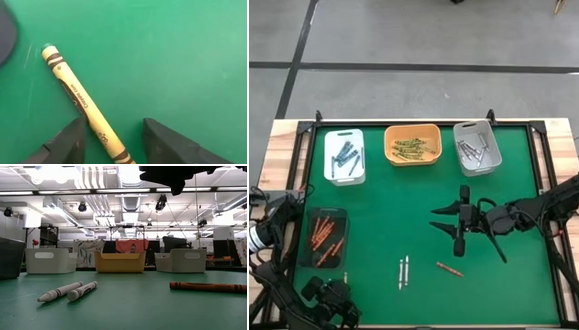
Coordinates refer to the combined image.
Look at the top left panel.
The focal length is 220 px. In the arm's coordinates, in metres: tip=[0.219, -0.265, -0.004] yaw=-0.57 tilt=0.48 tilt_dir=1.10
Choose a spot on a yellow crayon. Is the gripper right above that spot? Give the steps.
Yellow crayon: pixel (87, 112)
Spot straight below the gripper: (114, 127)
Gap right in the picture ≈ -0.014 m
Gap up in the picture ≈ 0.007 m
Picture right, in the arm's axes = (cos(yaw), sin(yaw)) = (cos(-0.57), sin(-0.57)) = (0.842, -0.540)
Picture up, in the arm's axes = (-sin(yaw), cos(yaw)) = (0.540, 0.842)
Move = gap right · picture right + gap up · picture up = -0.014 · (0.842, -0.540) + 0.007 · (0.540, 0.842) = (-0.008, 0.013) m
New position = tip + move = (0.219, -0.265) + (-0.008, 0.013) = (0.211, -0.252) m
Distance to move = √((-0.008)² + 0.013²) = 0.015 m
Lined up (within 0.02 m)? 0.015 < 0.02, so yes
